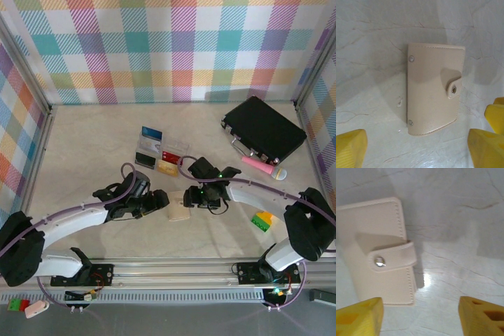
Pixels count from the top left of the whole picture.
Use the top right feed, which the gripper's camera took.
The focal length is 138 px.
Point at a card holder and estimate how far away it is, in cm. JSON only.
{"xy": [435, 87], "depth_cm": 15.2}
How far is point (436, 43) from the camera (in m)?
0.17
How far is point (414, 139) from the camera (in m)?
0.18
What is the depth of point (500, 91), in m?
0.30
